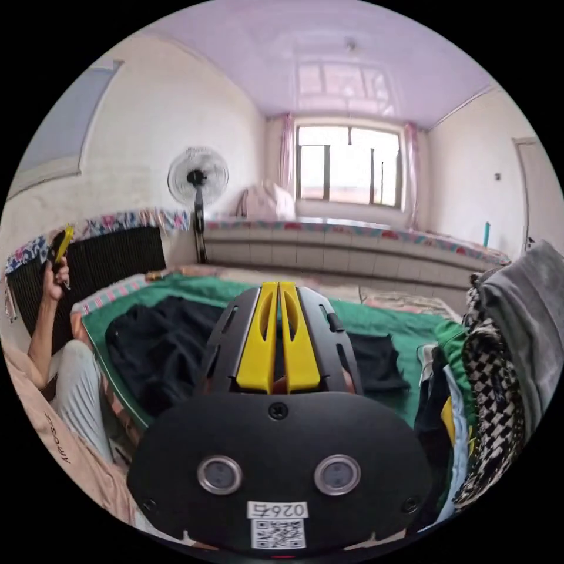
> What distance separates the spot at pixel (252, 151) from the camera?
It's about 2.83 metres away.
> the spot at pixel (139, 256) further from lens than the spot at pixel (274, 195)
No.
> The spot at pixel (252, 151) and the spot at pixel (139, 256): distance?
Just about 3.15 metres.
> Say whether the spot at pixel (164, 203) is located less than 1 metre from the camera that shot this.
No.
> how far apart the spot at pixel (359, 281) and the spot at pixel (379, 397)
Somewhere around 1.45 metres.
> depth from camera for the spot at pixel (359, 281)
It's about 1.68 metres away.
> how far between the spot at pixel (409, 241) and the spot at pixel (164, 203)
That's roughly 2.66 metres.
